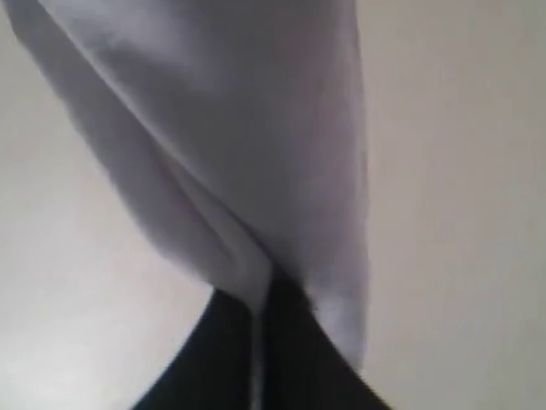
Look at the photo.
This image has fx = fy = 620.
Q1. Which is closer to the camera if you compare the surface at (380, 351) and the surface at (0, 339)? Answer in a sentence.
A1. Of the surface at (380, 351) and the surface at (0, 339), nearest the camera position is the surface at (0, 339).

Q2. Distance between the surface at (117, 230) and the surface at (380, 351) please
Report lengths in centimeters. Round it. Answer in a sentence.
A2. The direct distance between the surface at (117, 230) and the surface at (380, 351) works out to 23 cm.

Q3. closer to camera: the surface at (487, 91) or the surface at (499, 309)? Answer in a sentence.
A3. Between the surface at (487, 91) and the surface at (499, 309), the one that comes first in depth is the surface at (487, 91).

